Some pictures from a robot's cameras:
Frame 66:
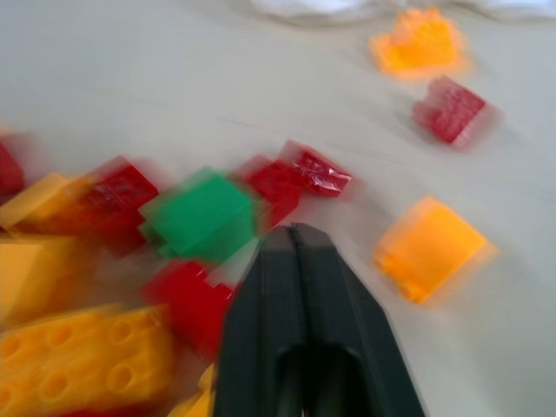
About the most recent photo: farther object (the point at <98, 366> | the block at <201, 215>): block at <201, 215>
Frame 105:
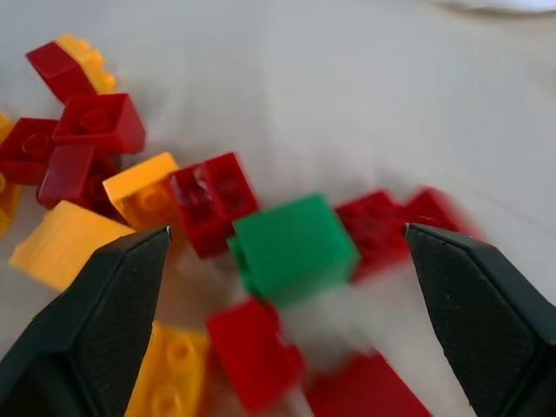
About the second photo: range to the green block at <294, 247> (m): 0.12
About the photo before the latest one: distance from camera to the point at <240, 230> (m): 0.16
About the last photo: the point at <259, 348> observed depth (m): 0.10
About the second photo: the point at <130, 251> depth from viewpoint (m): 0.08
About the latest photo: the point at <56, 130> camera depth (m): 0.16
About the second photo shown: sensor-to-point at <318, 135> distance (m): 0.19
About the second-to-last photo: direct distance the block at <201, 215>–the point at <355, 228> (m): 0.08
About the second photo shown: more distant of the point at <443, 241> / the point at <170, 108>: point at <170, 108>
